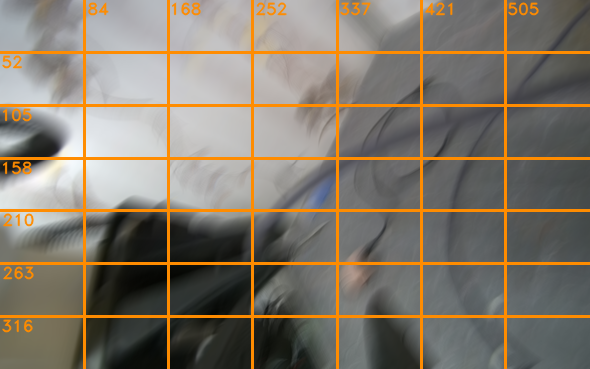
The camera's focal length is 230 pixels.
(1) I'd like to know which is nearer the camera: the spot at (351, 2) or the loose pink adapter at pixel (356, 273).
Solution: loose pink adapter at pixel (356, 273)
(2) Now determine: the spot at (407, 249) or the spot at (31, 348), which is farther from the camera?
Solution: spot at (407, 249)
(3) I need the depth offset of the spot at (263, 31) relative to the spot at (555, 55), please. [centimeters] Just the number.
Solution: 35.2
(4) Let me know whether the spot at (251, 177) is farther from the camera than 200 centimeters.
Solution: Nope
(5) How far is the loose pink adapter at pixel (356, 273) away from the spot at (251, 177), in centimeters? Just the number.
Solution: 41.2
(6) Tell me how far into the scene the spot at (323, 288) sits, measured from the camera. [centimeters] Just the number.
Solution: 46.8
